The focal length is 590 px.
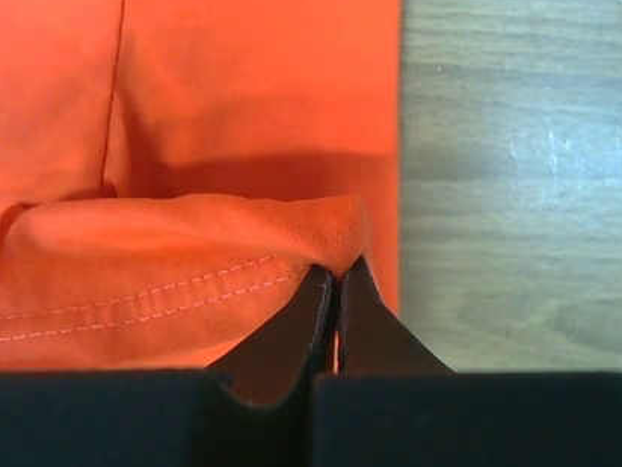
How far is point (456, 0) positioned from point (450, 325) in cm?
11.3

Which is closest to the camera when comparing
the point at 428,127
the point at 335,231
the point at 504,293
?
the point at 335,231

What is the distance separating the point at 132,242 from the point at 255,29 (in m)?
0.07

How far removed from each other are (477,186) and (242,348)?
0.391 feet

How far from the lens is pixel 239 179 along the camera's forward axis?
7.33 inches

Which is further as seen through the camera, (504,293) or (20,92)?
(504,293)

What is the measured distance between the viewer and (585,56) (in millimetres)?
162

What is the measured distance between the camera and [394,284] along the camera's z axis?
0.20 metres

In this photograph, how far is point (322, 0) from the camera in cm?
16.4

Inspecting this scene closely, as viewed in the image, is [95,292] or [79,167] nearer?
[95,292]

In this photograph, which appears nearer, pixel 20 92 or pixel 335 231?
pixel 335 231

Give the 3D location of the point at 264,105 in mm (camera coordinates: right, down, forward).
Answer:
(-14, -39, 178)

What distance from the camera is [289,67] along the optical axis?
17.2 centimetres

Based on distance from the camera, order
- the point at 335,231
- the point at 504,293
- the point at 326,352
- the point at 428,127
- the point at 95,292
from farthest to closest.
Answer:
the point at 504,293 → the point at 428,127 → the point at 95,292 → the point at 335,231 → the point at 326,352

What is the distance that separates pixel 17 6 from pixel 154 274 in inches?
3.45

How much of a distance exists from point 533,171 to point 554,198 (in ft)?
0.04

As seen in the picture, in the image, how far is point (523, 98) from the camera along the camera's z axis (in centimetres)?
17.1

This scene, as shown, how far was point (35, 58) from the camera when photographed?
6.92 inches

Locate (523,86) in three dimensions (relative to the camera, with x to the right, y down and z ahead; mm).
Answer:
(63, -44, 169)

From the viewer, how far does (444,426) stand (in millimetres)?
32

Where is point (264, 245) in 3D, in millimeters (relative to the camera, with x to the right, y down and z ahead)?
(-11, 3, 148)

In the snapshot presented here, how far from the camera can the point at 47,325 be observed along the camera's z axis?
15.9 cm

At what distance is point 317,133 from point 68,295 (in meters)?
0.08
